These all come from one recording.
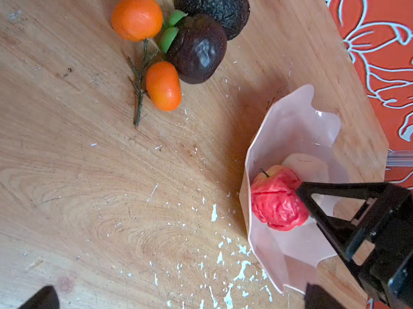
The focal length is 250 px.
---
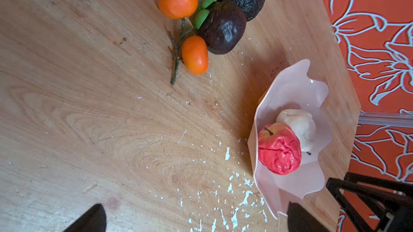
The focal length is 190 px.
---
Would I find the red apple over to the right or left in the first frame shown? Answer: Right
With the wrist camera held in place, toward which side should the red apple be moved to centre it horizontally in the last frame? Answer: Left
